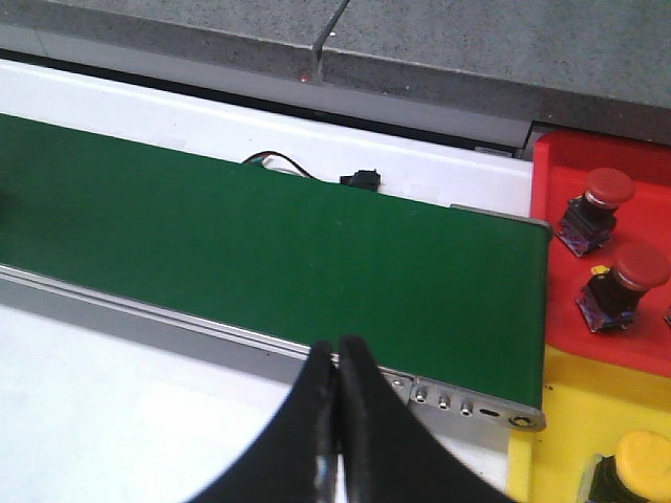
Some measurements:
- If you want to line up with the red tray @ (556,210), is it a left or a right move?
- Right
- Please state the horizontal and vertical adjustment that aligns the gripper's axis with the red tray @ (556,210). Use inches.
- 8.3 inches right, 3.1 inches down
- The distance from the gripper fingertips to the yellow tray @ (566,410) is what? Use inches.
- Approximately 12.6 inches
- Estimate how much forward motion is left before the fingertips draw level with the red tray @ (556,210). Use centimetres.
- Approximately 38.2 centimetres
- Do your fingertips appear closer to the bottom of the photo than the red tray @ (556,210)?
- Yes
